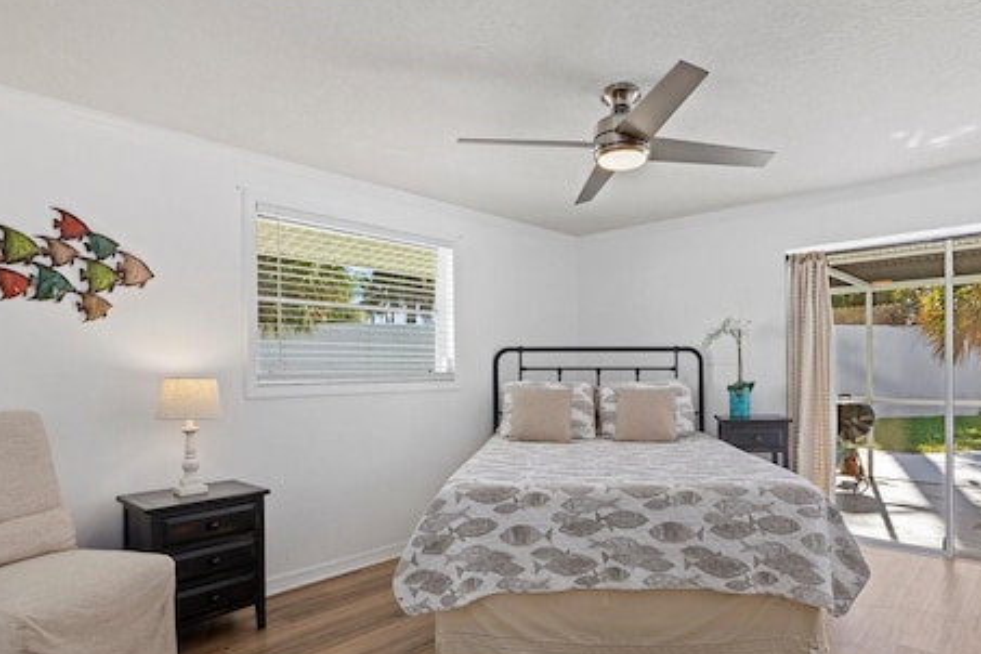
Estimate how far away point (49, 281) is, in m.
2.723
